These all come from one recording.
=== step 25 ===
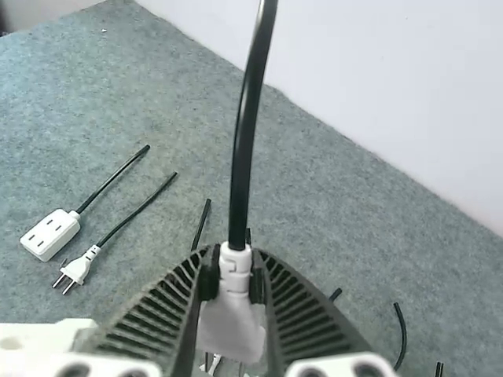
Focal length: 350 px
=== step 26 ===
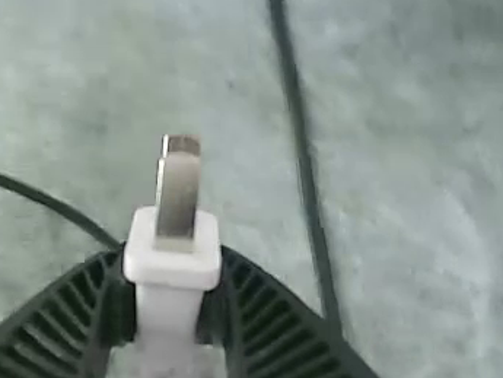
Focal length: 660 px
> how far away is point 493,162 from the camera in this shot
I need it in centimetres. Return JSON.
{"value_cm": 20.4}
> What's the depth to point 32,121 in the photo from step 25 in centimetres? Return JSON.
{"value_cm": 46.9}
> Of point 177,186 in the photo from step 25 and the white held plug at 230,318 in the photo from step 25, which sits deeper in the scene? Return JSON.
{"value": "point 177,186 in the photo from step 25"}
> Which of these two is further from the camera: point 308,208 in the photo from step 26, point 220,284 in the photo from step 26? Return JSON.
{"value": "point 308,208 in the photo from step 26"}
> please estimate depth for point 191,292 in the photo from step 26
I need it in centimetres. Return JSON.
{"value_cm": 12.0}
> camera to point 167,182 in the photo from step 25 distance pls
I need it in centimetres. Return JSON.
{"value_cm": 42.9}
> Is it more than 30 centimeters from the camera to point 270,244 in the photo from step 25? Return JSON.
{"value": true}
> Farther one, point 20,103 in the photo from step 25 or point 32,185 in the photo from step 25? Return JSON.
{"value": "point 20,103 in the photo from step 25"}
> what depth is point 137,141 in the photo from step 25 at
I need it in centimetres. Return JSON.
{"value_cm": 46.5}
